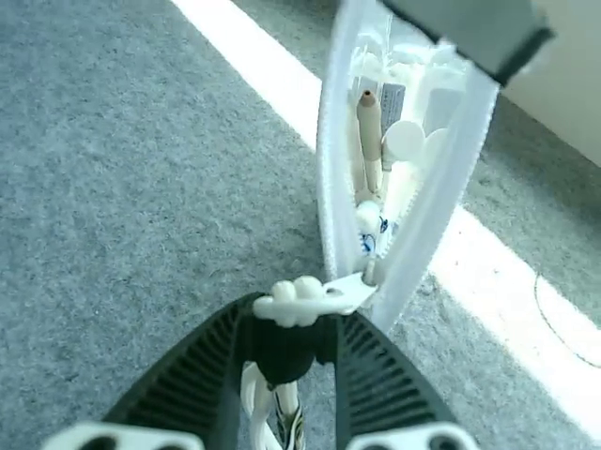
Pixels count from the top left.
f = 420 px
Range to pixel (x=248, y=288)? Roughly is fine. ~26 cm
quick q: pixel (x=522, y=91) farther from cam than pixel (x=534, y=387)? yes
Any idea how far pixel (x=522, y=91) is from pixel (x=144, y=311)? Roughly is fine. ~42 cm
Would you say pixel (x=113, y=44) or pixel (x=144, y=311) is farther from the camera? pixel (x=113, y=44)
